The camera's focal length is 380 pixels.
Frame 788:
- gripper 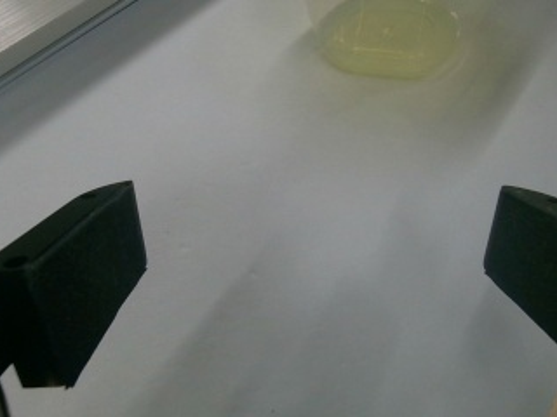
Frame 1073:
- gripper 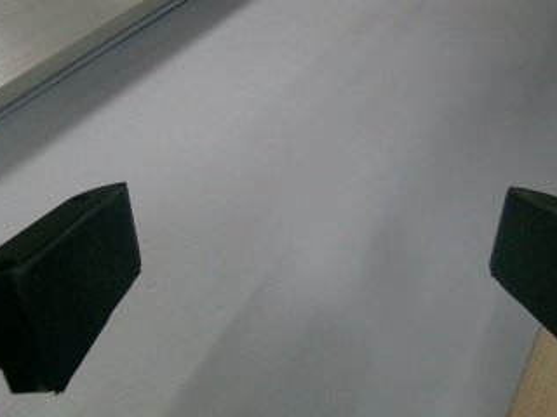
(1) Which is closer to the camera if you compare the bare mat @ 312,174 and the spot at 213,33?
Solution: The bare mat @ 312,174.
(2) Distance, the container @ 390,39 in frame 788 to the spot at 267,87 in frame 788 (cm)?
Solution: My estimate is 7.0 centimetres.
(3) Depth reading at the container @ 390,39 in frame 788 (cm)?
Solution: Close to 19.2 centimetres.
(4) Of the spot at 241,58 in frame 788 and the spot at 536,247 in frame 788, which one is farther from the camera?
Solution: It's the spot at 241,58 in frame 788.
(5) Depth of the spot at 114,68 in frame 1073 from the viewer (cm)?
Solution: 23.2 centimetres from the camera.
